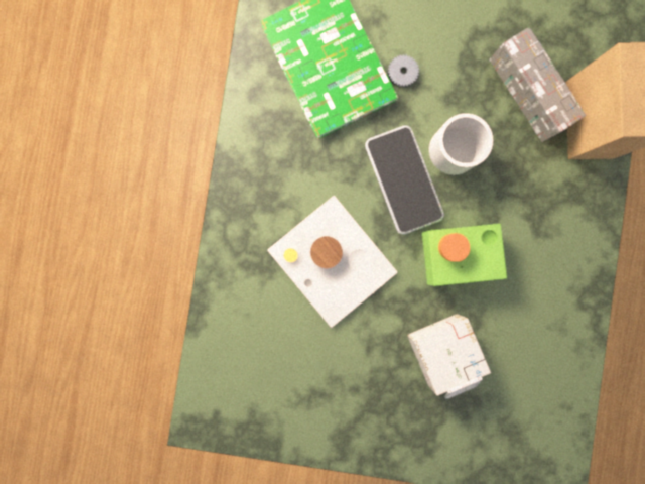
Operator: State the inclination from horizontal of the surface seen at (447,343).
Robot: Approximately 0°.
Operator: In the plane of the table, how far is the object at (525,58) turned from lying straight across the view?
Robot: Approximately 58°.
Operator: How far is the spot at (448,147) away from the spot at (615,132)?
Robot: Approximately 22.7 centimeters.
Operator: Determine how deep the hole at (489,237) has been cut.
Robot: Approximately 0.8 centimeters.
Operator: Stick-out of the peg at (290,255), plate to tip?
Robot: Approximately 0.8 centimeters.
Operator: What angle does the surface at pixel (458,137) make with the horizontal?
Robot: Approximately 0°.
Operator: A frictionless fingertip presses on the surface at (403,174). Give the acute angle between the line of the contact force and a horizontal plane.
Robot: Approximately 90°.
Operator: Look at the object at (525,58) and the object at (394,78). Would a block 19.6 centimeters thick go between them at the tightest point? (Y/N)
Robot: N.
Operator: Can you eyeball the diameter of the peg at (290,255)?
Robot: Approximately 2.1 centimeters.
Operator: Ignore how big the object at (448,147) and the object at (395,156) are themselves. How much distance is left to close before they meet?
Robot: Approximately 1.3 centimeters.
